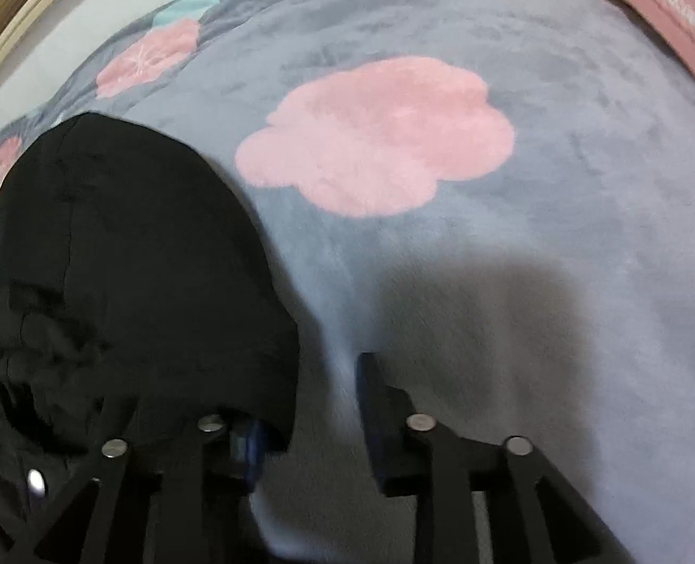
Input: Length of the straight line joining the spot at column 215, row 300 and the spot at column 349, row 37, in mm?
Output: 243 mm
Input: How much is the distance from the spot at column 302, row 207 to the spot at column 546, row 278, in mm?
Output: 109 mm
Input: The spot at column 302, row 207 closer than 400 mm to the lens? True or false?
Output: True
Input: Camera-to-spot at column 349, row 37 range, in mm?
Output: 221 mm
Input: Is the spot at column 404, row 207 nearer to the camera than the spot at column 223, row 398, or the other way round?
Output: The spot at column 223, row 398
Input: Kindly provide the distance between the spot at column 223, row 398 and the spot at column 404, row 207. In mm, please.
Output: 101 mm
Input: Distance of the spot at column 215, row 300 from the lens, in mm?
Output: 111 mm
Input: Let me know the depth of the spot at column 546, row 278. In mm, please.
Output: 110 mm
